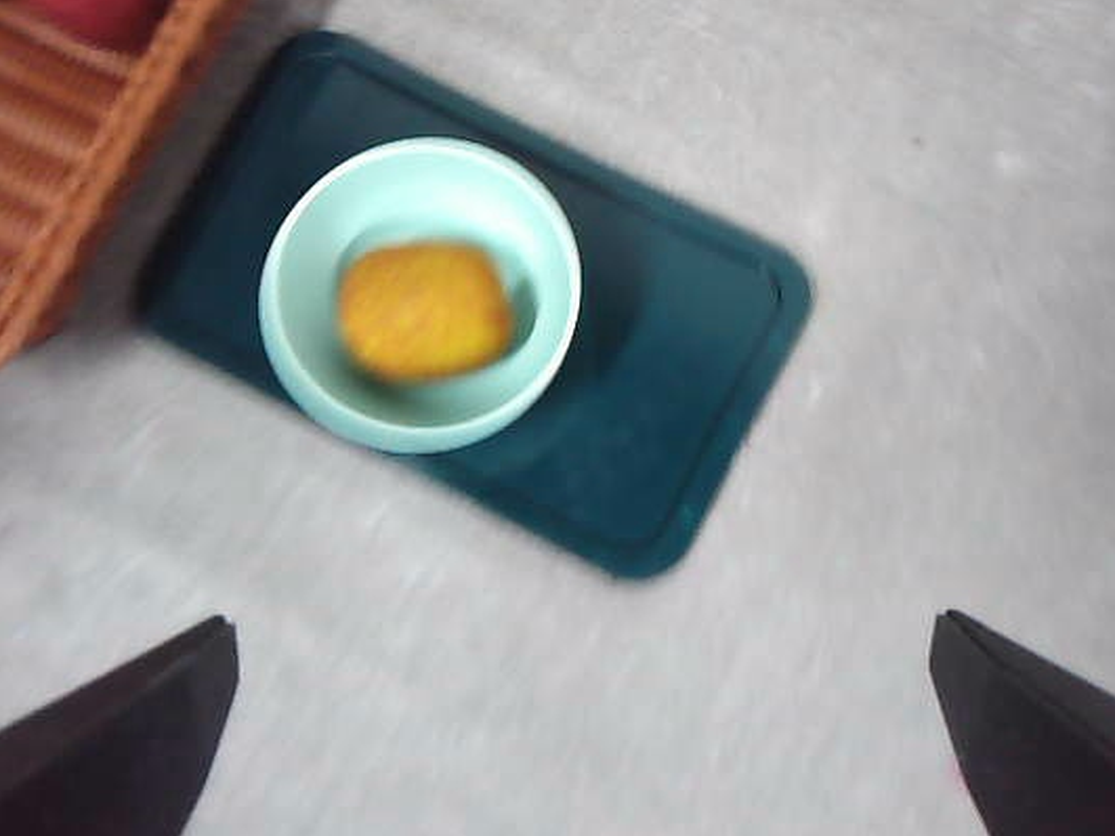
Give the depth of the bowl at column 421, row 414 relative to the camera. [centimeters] 37.4
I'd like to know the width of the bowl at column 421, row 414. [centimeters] 12.1
